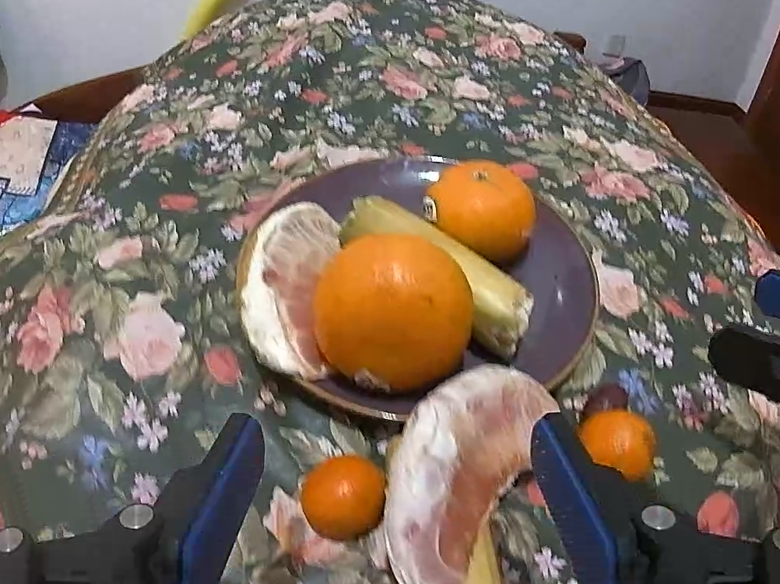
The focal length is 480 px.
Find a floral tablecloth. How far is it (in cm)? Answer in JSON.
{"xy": [103, 295], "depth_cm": 22.3}
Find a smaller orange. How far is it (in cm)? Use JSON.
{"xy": [483, 208], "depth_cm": 24.8}
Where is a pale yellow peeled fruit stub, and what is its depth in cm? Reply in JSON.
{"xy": [493, 298], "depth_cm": 21.8}
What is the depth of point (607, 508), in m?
0.077
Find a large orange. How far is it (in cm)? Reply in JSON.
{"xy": [394, 309], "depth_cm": 17.7}
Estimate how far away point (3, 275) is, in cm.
24.9
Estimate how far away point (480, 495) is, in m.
0.149
